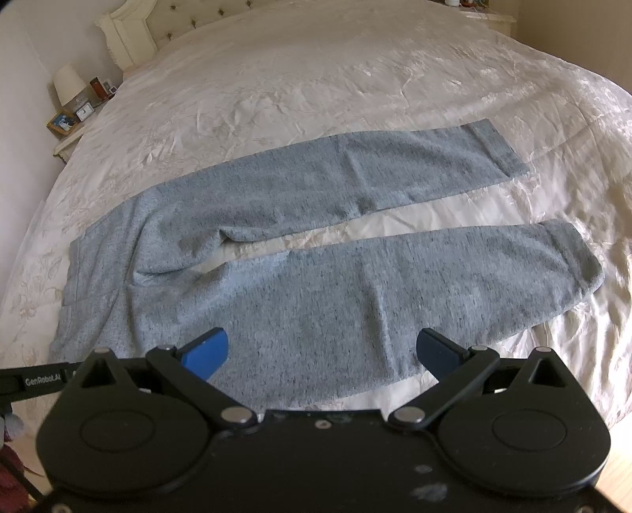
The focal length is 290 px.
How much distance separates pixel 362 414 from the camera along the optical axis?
6.1 cm

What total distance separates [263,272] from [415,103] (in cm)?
43.0

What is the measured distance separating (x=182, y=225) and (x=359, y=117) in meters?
0.36

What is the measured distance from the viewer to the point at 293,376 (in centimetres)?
29.4

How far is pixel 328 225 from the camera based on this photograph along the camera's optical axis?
39.1cm

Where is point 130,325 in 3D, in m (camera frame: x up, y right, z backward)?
(-0.084, -0.283, -0.364)

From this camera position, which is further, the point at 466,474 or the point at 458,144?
the point at 458,144

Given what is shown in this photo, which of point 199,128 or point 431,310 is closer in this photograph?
point 431,310

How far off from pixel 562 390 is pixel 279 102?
0.66 metres

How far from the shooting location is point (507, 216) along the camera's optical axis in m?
0.35

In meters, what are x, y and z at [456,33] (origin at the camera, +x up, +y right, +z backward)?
(0.744, 0.421, -0.650)

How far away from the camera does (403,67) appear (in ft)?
1.87

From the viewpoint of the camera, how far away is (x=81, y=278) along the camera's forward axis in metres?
0.43

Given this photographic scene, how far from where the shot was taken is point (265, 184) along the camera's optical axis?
17.62 inches

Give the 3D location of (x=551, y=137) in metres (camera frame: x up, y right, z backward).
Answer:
(0.241, 0.421, -0.390)

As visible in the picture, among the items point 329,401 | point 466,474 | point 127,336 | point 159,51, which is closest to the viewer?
point 466,474

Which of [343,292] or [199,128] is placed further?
[199,128]

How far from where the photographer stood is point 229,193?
0.45 meters

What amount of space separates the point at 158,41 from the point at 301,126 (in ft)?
4.89

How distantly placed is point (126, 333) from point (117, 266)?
0.14m

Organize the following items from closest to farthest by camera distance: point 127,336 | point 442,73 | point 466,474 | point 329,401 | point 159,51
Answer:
point 466,474 < point 329,401 < point 127,336 < point 442,73 < point 159,51

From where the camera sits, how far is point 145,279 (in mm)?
405

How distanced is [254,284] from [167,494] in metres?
0.33
